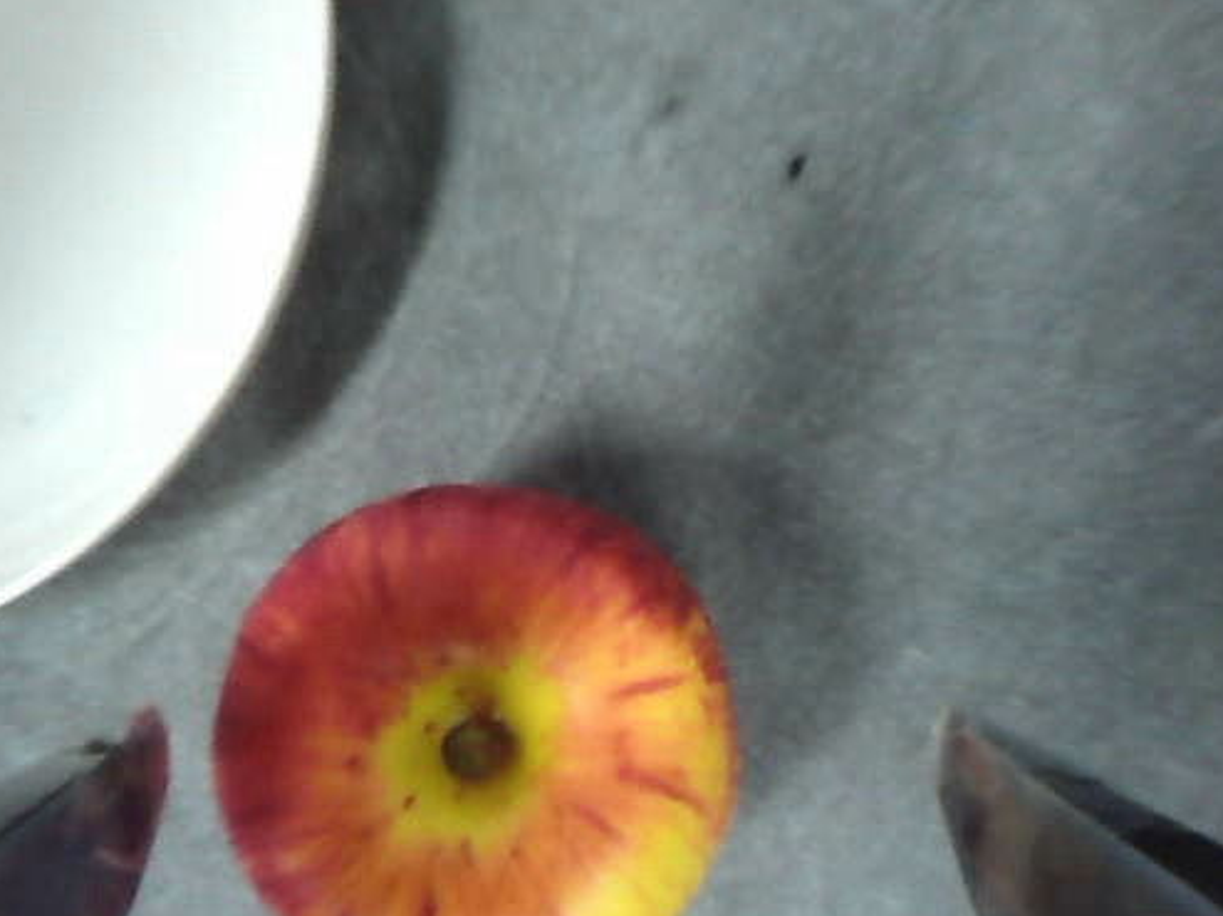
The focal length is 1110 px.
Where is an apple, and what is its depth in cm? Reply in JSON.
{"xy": [476, 743], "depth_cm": 13.8}
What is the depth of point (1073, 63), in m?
0.187
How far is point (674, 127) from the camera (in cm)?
19.7
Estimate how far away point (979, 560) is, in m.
0.186
